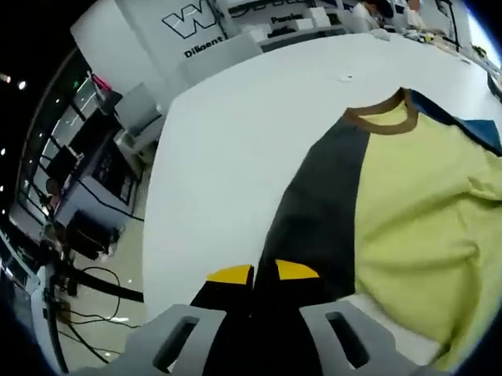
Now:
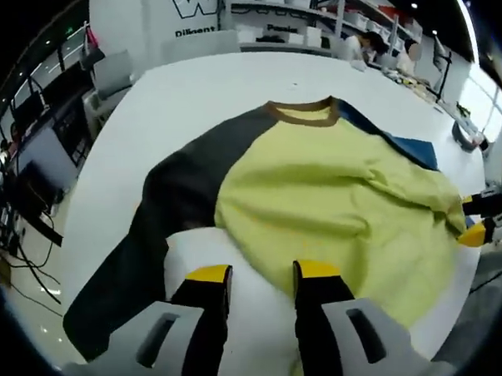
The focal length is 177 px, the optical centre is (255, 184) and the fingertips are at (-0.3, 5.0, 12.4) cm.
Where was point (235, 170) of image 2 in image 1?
[358, 217]
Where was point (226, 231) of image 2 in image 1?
[369, 294]
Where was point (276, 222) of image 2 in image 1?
[411, 272]
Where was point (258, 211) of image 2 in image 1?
[395, 264]
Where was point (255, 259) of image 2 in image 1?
[401, 317]
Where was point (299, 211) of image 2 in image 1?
[426, 251]
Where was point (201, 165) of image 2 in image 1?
[319, 217]
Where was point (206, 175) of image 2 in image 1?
[331, 231]
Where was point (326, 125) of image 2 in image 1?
[411, 127]
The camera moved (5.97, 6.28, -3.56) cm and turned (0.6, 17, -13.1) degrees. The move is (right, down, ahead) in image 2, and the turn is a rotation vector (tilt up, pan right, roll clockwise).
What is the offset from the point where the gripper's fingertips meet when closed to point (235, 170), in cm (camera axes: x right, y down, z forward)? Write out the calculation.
In image 1: (358, 217)
Lens distortion: too large to triangulate
Depth by eye ≈ 19.0 cm
Right of the camera = (x - centre x) × depth / focal length = (235 - 255) × 19.0 / 177 = -2.1 cm
Down from the camera = (y - centre y) × depth / focal length = (170 - 184) × 19.0 / 177 = -1.5 cm
Offset = (right, down, depth) - fingertips = (-2.1, -1.5, 19.0) - (-0.3, 5.0, 12.4) = (-1.8, -6.5, 6.6) cm
Between the fingers? no
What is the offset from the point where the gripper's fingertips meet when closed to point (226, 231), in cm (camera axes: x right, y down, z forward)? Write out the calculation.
In image 1: (369, 294)
Lens distortion: too large to triangulate
Depth by eye ≈ 15.1 cm
Right of the camera ≈ -2.5 cm
Down from the camera ≈ 4.2 cm
Offset = (right, down, depth) - fingertips = (-2.5, 4.2, 15.1) - (-0.3, 5.0, 12.4) = (-2.2, -0.8, 2.7) cm
Between the fingers? no
